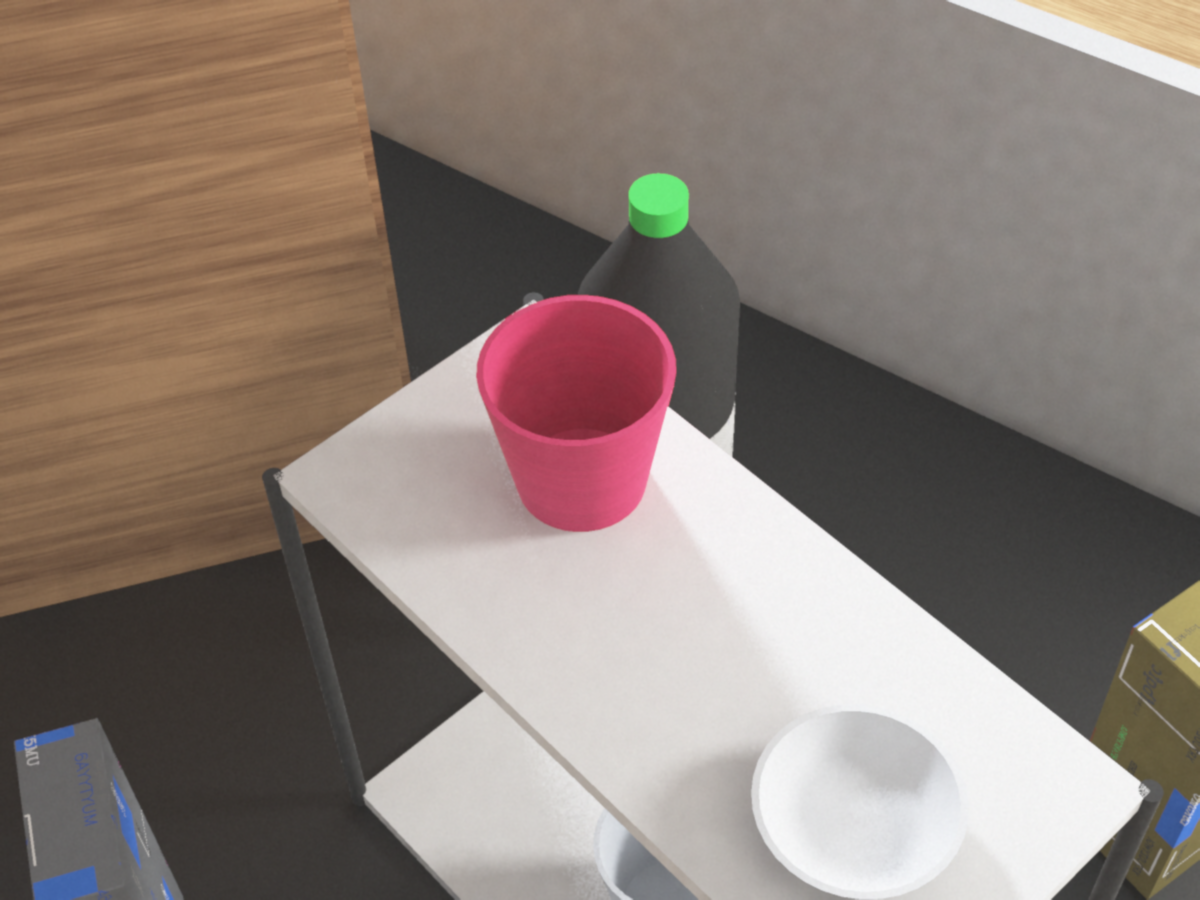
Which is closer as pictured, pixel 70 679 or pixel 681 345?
pixel 681 345

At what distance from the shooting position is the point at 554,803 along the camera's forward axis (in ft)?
3.38

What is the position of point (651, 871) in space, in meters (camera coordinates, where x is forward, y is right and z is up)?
(0.998, 0.029, -0.234)

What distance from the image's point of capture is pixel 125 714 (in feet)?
3.56

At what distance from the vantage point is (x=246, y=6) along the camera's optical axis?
84.2cm

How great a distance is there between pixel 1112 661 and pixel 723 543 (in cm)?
41.6

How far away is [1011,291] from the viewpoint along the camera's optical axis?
113.0 cm

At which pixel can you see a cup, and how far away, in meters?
(577, 395), 0.801 meters

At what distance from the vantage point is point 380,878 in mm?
1015

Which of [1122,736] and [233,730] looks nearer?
[1122,736]

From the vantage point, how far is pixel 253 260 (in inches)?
37.95

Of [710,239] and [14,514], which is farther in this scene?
[710,239]

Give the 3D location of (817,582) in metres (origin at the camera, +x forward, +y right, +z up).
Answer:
(0.764, 0.092, -0.056)

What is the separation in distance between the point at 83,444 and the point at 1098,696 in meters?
0.62

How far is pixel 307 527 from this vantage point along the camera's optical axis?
3.773ft

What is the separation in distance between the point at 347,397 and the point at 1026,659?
44.0 cm

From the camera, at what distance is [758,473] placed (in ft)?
3.90

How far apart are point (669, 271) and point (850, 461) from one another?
31.6 cm
